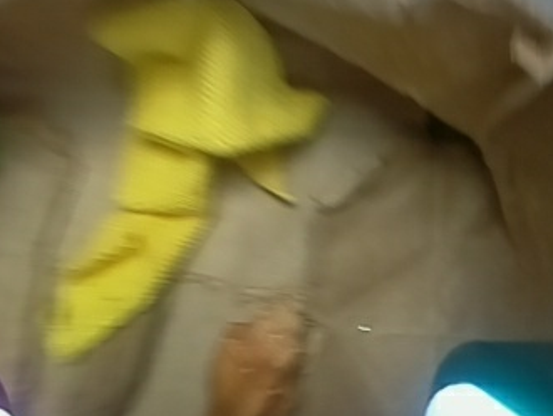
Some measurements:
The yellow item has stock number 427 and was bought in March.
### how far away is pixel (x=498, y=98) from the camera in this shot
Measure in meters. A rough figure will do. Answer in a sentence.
It's roughly 0.15 m from the lens.

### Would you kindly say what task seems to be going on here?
A gripper seems to be reaching towards items lying on a creased brown surface, perhaps to pick one up.

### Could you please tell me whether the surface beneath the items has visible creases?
Yes, it does.

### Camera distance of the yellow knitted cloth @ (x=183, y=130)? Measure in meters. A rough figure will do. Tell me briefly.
About 0.18 m from the camera.

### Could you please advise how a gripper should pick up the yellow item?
Pinch a raised fold and lift gently.

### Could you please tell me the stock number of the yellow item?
427

